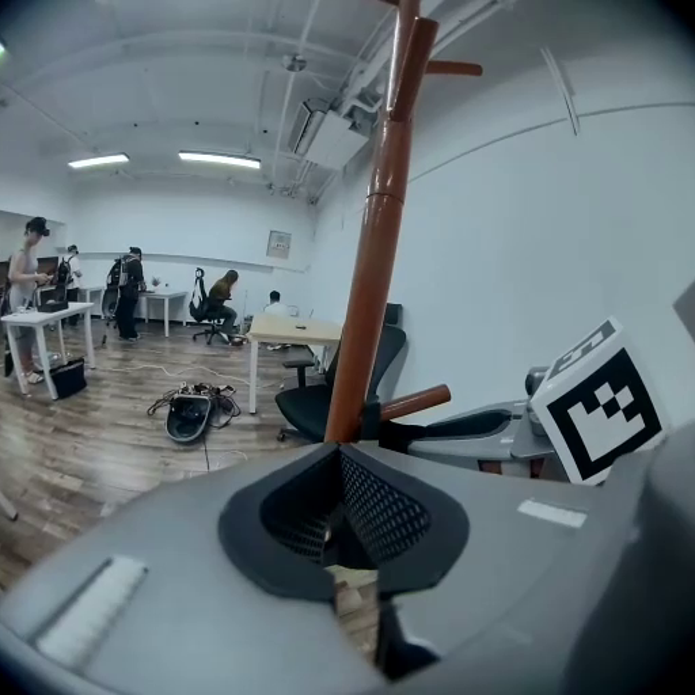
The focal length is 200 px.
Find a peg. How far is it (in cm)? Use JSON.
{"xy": [420, 403], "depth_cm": 17.2}
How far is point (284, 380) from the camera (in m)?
2.459
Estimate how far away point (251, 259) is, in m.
3.984
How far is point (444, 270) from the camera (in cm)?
109.4
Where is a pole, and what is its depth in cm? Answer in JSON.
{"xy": [379, 231], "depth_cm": 14.2}
